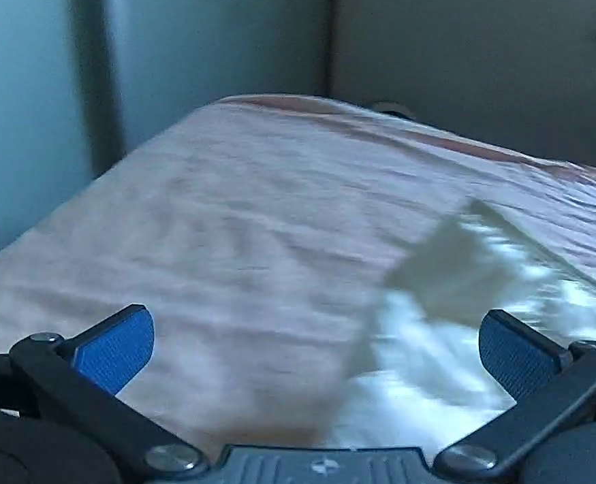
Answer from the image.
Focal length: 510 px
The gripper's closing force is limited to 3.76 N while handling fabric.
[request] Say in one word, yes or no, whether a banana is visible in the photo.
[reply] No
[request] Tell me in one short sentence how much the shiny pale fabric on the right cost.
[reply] The photo can't show what that fabric cost, so I can't tell.
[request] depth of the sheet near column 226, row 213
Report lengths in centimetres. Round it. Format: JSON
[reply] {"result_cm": 37}
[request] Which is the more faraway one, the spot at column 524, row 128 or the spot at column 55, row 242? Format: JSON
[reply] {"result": "spot at column 524, row 128"}
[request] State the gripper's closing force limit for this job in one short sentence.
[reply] The closing force is limited to 3.76 N.
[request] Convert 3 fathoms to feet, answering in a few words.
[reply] 18 feet
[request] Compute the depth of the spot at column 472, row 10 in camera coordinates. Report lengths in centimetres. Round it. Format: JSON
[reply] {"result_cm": 113}
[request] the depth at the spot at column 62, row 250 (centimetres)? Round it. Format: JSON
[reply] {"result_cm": 33}
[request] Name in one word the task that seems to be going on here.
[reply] Bedmaking
